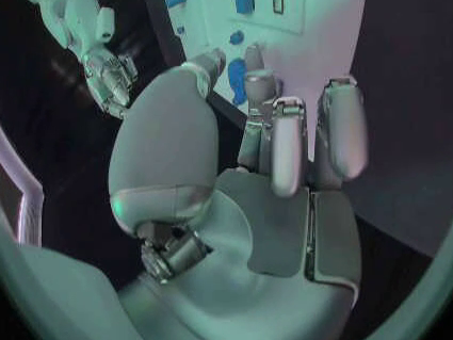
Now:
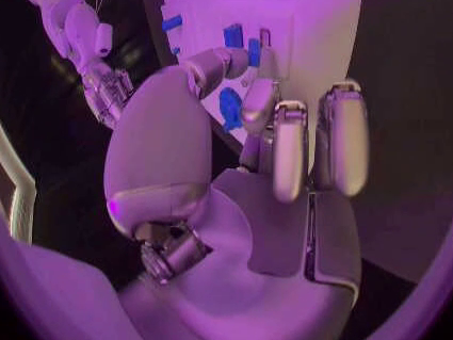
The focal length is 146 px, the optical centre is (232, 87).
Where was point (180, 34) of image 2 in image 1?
[184, 11]
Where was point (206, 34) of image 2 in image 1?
[213, 5]
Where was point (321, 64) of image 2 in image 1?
[336, 14]
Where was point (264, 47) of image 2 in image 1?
[277, 3]
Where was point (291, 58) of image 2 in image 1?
[305, 12]
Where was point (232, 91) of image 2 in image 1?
[242, 61]
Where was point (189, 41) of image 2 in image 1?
[194, 16]
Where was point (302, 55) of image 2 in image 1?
[316, 8]
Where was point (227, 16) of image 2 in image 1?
out of view
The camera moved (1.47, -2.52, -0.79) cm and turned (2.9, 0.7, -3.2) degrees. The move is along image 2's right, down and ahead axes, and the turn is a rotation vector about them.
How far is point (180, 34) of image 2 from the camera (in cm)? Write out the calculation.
In image 1: (184, 11)
Lens distortion: too large to triangulate
Depth ≈ 29.5 cm
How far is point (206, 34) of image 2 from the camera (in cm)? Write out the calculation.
In image 1: (213, 5)
Lens distortion: too large to triangulate
Depth ≈ 22.7 cm
